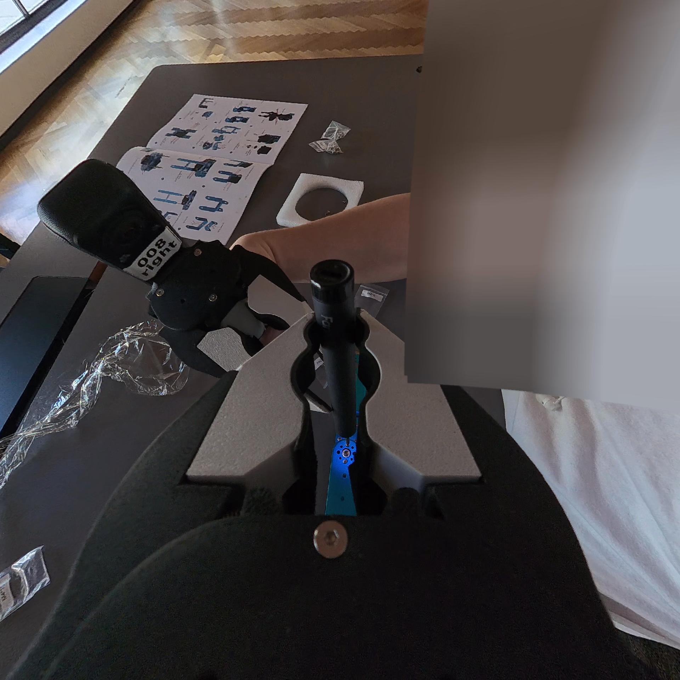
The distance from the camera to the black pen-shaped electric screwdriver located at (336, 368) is 13.9cm.
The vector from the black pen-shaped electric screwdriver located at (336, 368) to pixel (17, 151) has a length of 402.5cm.
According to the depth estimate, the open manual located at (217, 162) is 53.3cm from the camera.
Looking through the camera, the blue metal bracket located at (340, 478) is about 24.7cm away.
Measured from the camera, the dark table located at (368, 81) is 65.1cm away.
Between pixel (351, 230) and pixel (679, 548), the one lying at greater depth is pixel (351, 230).
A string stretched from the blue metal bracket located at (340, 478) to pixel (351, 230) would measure 24.2cm.
